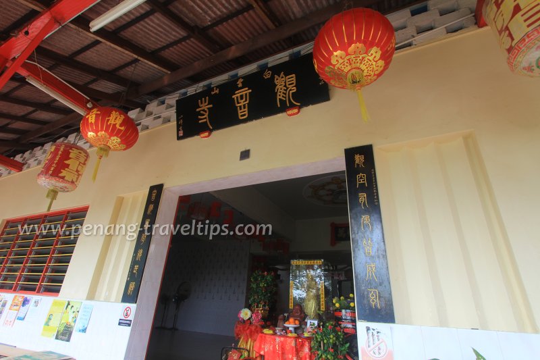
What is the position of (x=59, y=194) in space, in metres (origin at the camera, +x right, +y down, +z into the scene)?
(-3.27, 0.23, 4.09)

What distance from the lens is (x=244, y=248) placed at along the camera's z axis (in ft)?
26.9

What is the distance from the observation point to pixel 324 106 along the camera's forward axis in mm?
2482

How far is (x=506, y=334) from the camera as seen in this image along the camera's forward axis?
1.36 metres

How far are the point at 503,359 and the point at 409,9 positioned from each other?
9.03 feet

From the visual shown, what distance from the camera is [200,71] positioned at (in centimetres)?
334

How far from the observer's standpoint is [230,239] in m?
8.34

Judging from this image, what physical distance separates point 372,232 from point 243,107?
1.88 meters

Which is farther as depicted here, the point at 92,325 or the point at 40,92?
the point at 40,92

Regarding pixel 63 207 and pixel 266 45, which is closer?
pixel 266 45

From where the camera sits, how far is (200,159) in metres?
3.04

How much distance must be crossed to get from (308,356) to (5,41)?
4.38m

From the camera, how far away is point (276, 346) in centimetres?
279

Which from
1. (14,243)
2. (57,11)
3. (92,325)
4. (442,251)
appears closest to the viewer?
(442,251)

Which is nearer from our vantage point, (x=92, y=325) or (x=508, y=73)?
(x=508, y=73)

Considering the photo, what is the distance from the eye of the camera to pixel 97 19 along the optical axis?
2.27 meters

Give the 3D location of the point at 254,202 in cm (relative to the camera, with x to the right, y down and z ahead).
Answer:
(-33, 51, 579)

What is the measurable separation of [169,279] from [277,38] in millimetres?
9165

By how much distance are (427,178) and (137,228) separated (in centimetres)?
307

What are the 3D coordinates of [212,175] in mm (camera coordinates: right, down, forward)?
(-618, -44, 2850)

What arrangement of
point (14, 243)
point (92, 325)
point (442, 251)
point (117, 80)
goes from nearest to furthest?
point (442, 251) → point (92, 325) → point (117, 80) → point (14, 243)

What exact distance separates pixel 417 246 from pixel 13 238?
20.1ft

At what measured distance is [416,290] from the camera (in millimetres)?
1677
